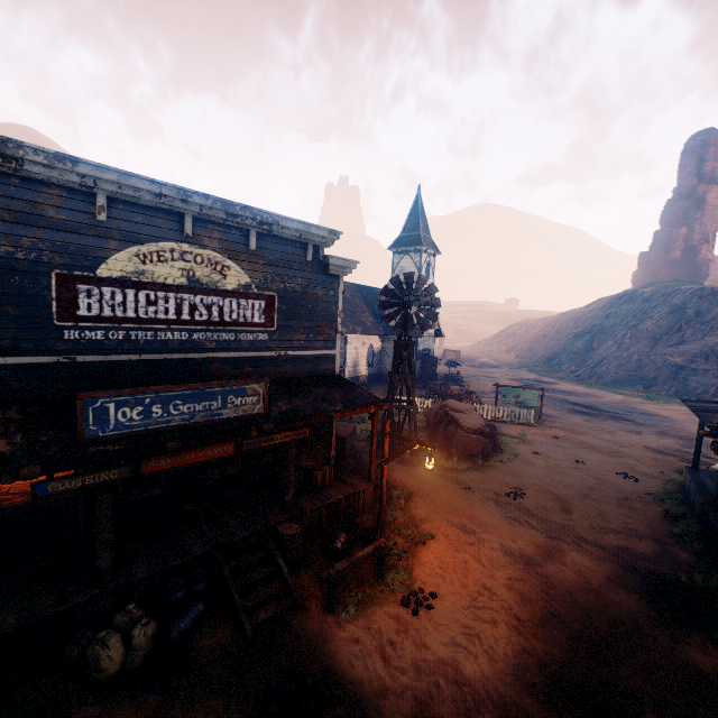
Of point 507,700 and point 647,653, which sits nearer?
point 507,700

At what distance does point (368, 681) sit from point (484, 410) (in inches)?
837

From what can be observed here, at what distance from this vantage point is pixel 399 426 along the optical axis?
17156 mm

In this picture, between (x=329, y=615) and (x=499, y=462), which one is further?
(x=499, y=462)

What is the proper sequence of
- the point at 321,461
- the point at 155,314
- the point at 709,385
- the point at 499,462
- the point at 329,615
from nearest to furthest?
the point at 329,615, the point at 155,314, the point at 321,461, the point at 499,462, the point at 709,385

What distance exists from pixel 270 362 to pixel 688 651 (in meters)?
11.3

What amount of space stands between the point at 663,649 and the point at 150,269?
13388 mm

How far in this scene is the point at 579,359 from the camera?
181 ft

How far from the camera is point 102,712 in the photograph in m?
5.49

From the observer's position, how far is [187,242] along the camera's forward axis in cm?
870

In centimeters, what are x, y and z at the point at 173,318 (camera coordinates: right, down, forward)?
(-447, -99, 865)

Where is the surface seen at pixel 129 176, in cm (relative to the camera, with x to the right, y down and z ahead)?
(-477, -379, 747)

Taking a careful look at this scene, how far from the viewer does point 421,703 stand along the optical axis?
5.88 meters

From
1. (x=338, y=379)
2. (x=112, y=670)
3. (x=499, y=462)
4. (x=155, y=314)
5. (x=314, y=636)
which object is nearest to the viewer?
(x=112, y=670)

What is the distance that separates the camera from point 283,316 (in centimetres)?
1076

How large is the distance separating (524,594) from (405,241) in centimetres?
3174

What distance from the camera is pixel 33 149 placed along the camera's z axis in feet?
21.1

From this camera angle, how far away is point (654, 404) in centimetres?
3309

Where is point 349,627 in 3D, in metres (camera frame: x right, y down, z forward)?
(-0.19, 5.41, 7.23)

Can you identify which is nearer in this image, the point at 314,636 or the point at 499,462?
the point at 314,636

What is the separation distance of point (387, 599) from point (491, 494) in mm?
6884

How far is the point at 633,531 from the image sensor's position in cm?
1135

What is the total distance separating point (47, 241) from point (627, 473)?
21.5 meters
